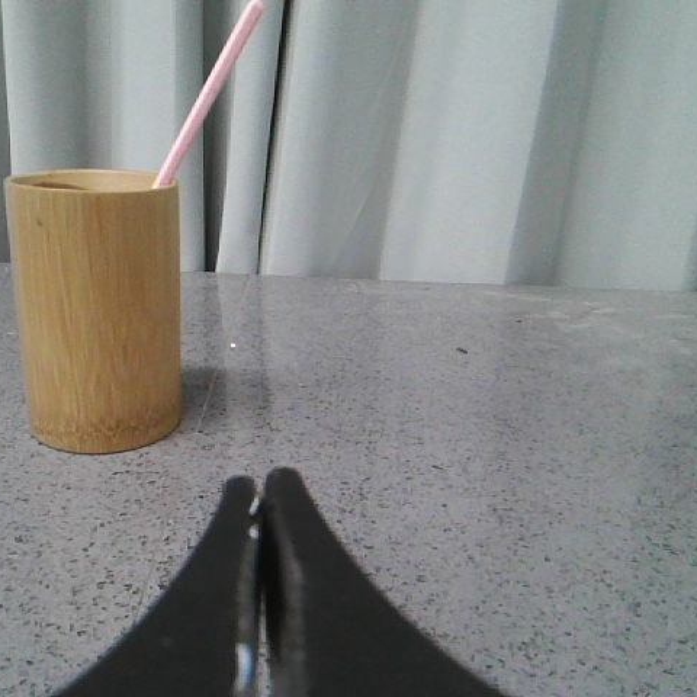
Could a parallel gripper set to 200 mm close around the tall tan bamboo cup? Yep
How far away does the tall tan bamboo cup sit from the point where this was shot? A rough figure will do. Approx. 324 mm
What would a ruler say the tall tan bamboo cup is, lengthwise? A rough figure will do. Approx. 148 mm
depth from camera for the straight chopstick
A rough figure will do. Approx. 350 mm
